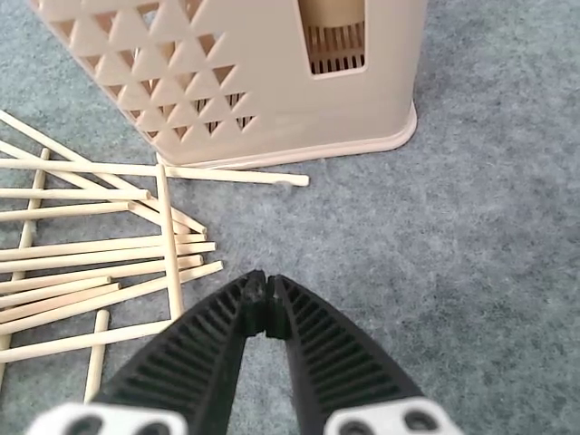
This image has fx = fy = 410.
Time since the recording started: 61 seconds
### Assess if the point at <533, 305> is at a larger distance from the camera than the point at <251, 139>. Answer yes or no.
No

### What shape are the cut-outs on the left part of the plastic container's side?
The cut-outs there are triangles arranged in rows.

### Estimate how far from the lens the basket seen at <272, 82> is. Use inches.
6.7 inches

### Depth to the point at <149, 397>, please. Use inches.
3.1 inches

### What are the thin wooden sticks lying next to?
The sticks are lying next to a beige plastic container.

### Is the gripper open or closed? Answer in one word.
Closed

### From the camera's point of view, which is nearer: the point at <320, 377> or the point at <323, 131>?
The point at <320, 377>

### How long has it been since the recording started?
It has been 61 seconds since the recording started.

